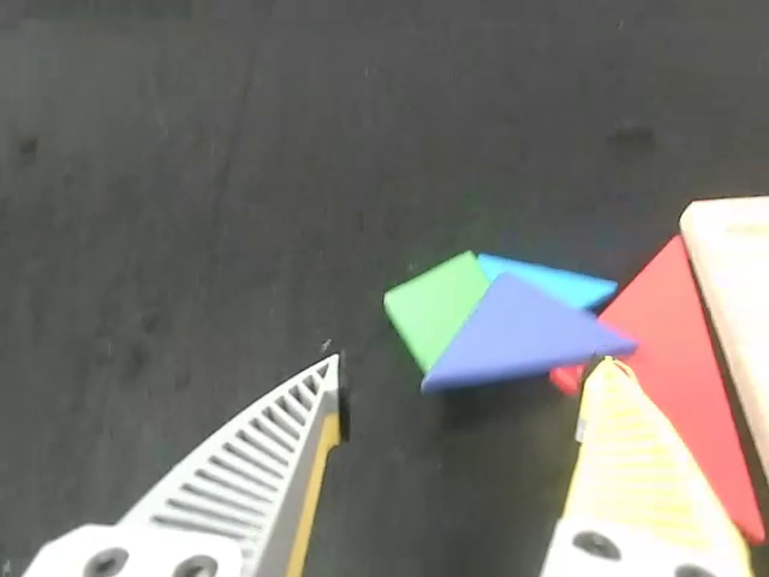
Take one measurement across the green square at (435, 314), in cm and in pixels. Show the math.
True size ≈ 3.4 cm
Edges: (401, 335), (489, 283)
Size in pixels = √((489 − 401)² + (335 − 283)²) = 102 px
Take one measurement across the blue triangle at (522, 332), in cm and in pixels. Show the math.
True size ≈ 3.2 cm
Edges: (513, 276), (530, 374)
Size in pixels = √((530 − 513)² + (374 − 276)²) = 99 px
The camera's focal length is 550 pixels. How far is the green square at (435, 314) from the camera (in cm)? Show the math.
Distance = focal length × true size ÷ size in pixels = 550 × 3.4 ÷ 102 = 18.3 cm
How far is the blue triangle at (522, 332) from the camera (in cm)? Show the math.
Distance = focal length × true size ÷ size in pixels = 550 × 3.2 ÷ 99 = 17.8 cm
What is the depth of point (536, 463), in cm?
16.2
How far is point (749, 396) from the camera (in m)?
0.166
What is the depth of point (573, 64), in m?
0.240
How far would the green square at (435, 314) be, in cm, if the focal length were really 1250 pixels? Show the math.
Distance = focal length × true size ÷ size in pixels = 1250 × 3.4 ÷ 102 = 41.7 cm
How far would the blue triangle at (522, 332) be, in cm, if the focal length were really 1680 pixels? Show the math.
Distance = focal length × true size ÷ size in pixels = 1680 × 3.2 ÷ 99 = 54.3 cm
